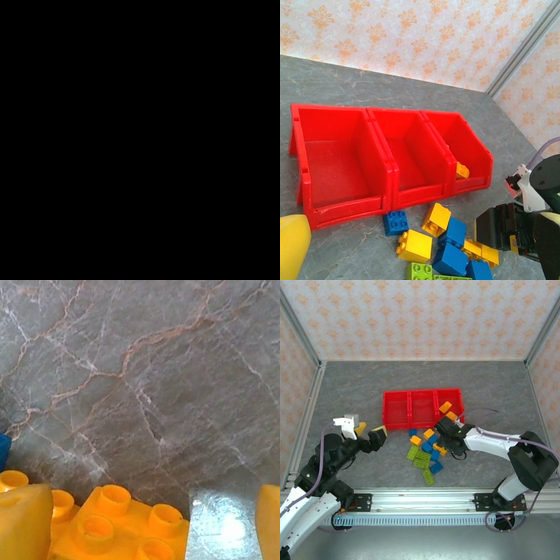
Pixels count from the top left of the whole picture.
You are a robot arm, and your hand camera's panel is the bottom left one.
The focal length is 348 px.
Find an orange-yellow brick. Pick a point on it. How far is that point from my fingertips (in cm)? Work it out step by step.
Where the fingertips would meet: pixel (155, 502), depth ≈ 9.3 cm
Orange-yellow brick: pixel (120, 534), depth ≈ 9.1 cm
Forward = object depth - fingertip depth = 9.1 - 9.3 = -0.2 cm
Right of the fingertips ≈ -0.9 cm
Down from the fingertips ≈ 0.8 cm
Straight-line distance = √(forward² + right² + down²) = √((-0.2)² + (-0.9)² + 0.8²) = 1.2 cm
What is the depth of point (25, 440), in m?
0.113
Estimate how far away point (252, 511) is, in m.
0.102
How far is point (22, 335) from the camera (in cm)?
10.7
